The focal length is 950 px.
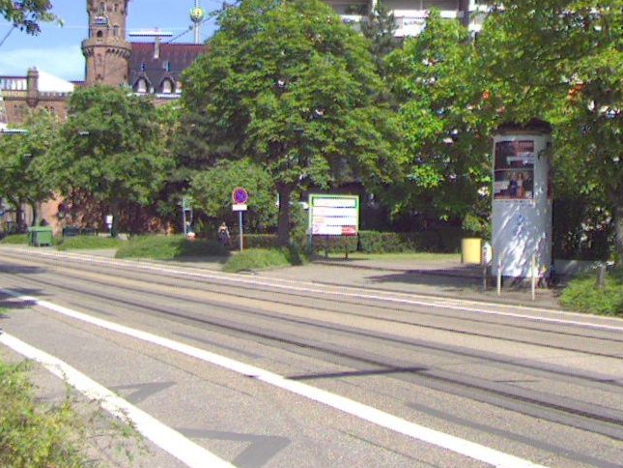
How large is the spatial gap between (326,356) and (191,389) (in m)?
2.25

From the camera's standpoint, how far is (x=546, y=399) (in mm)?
7983

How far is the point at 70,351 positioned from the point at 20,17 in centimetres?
1803

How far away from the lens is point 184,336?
1209 centimetres

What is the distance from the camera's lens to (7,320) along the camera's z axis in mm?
14426

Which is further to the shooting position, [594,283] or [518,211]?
[518,211]

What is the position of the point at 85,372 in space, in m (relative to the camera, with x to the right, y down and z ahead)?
(-2.27, 1.34, 9.46)

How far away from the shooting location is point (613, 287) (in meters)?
19.2

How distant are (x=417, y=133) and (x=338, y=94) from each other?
1057 cm

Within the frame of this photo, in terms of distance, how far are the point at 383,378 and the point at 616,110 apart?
15.9m

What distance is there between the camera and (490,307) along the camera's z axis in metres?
17.7

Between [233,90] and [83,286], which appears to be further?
[233,90]

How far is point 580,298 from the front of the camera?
1949 cm

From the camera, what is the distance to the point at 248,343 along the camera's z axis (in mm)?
11616

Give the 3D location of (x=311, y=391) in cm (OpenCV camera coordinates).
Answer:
(-1, 133, 842)

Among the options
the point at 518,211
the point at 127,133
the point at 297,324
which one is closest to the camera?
the point at 297,324

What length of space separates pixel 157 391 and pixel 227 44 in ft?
101

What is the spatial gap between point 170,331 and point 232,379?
371 cm

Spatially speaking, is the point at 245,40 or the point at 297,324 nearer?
the point at 297,324

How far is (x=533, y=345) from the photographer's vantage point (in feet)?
38.4

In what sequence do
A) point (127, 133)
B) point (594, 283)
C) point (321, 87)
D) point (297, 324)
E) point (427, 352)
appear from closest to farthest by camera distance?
1. point (427, 352)
2. point (297, 324)
3. point (594, 283)
4. point (321, 87)
5. point (127, 133)

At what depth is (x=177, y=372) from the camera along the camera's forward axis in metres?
9.36

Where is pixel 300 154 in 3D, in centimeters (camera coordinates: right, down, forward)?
(-46, -318, 3936)
